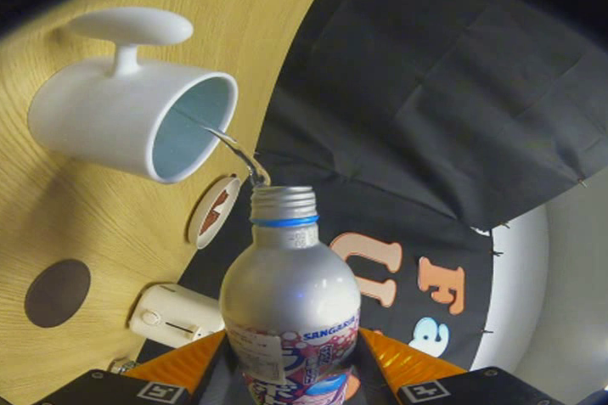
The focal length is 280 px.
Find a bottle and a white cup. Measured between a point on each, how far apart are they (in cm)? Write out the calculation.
Bottle: at (289, 293), depth ~ 10.3 cm
White cup: at (119, 106), depth ~ 9.0 cm
Difference in the image plane ~ 11.3 cm
Depth difference = 10.3 - 9.0 = 1.3 cm
Total distance = sqrt(difference in the image plane**2 + depth difference**2) = sqrt(11.3**2 + 1.3**2) = 11.4 cm
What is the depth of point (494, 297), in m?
1.353
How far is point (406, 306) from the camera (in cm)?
88.4
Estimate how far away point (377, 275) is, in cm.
90.4
